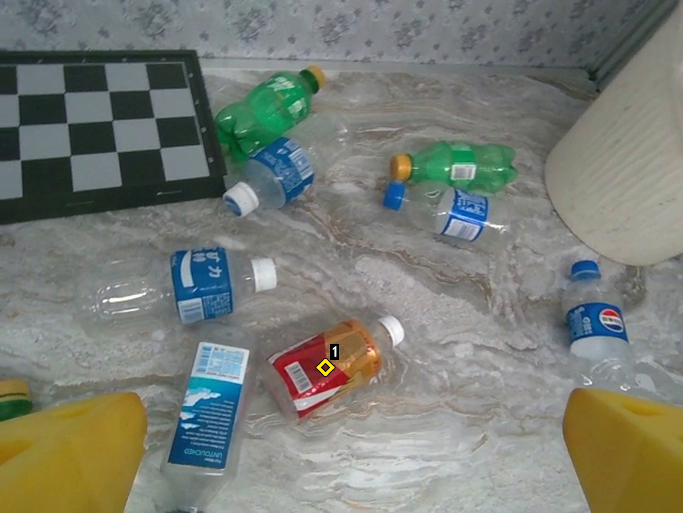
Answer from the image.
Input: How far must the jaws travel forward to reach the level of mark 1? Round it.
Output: About 20 centimeters
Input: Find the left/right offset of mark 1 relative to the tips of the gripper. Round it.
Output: 2 centimeters left
